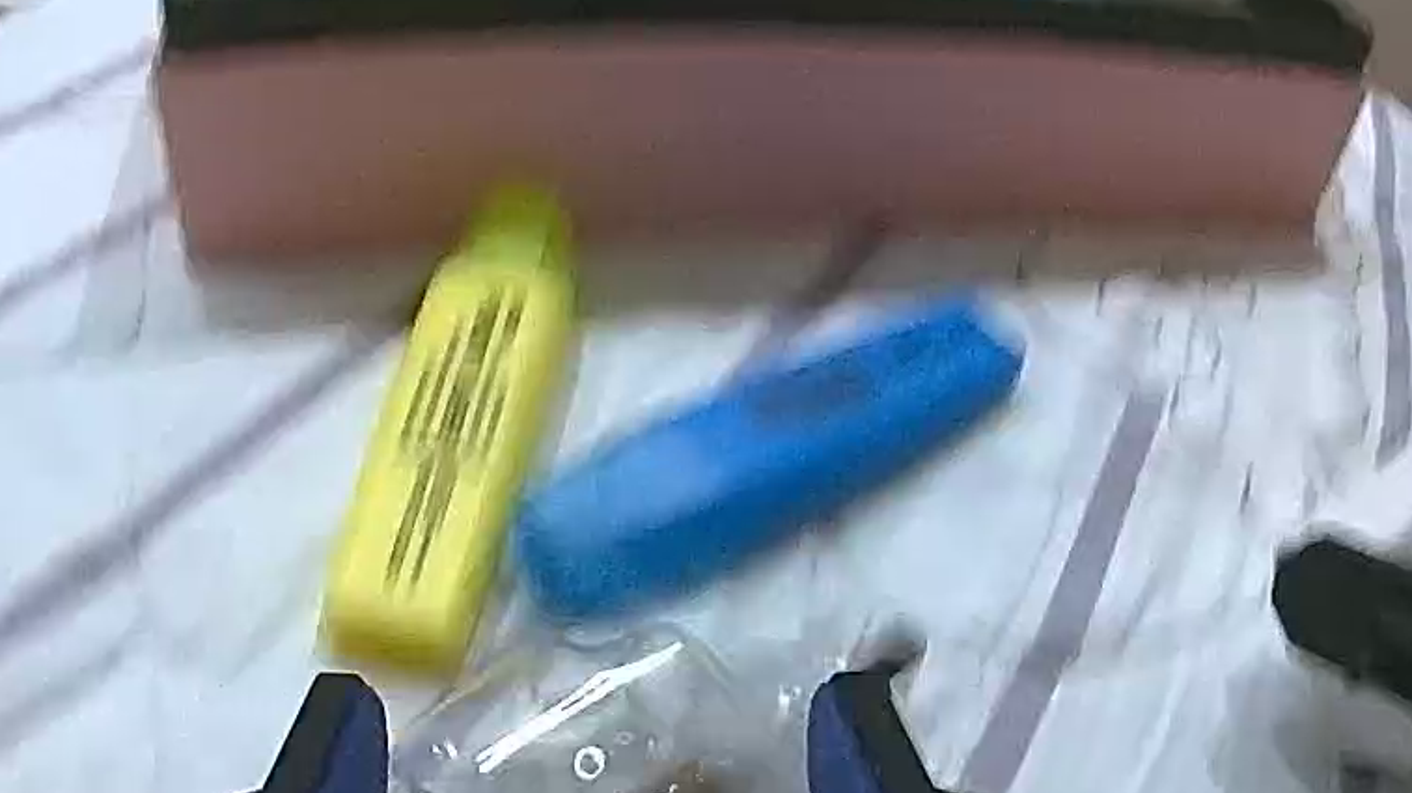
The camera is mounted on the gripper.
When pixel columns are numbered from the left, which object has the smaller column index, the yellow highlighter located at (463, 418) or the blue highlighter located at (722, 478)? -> the yellow highlighter
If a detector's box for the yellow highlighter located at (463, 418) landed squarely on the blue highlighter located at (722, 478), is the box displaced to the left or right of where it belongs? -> right
